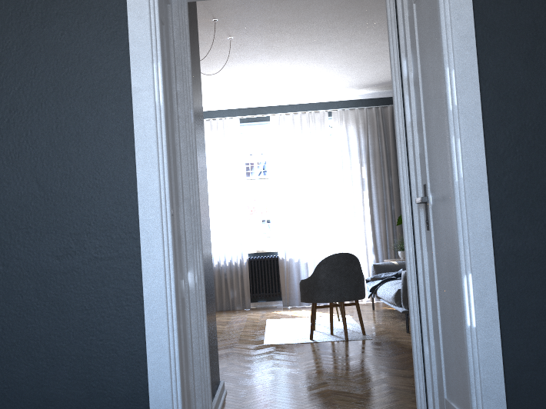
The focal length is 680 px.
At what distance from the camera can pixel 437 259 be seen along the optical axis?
3024 mm

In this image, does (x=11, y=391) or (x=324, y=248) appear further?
(x=324, y=248)

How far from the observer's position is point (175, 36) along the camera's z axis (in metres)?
3.29

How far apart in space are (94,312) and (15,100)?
80 centimetres

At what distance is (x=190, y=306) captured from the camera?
3.22 meters

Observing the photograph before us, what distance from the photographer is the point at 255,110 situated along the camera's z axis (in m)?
10.1

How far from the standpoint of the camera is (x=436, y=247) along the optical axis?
3025 millimetres

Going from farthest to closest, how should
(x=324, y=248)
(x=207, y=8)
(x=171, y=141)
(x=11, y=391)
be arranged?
(x=324, y=248) > (x=207, y=8) > (x=171, y=141) > (x=11, y=391)

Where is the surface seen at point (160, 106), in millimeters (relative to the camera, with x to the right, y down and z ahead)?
(-392, -341, 2351)

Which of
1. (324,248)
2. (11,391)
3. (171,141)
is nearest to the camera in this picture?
(11,391)

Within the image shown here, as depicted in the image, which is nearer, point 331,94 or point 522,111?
point 522,111

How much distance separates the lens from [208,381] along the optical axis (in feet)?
10.6

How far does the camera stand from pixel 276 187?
984 cm

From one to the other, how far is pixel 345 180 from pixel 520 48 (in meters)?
7.45

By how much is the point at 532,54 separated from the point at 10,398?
7.01ft

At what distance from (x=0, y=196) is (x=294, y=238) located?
7.55 metres

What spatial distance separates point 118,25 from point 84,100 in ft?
0.95

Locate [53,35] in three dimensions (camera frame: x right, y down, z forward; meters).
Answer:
(-0.78, -0.60, 2.37)

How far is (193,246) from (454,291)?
1.22 metres

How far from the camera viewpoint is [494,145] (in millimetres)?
2343

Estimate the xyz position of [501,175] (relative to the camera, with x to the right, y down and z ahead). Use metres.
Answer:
(0.77, -0.10, 2.34)

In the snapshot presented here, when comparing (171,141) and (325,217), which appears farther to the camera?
(325,217)

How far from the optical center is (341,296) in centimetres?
635
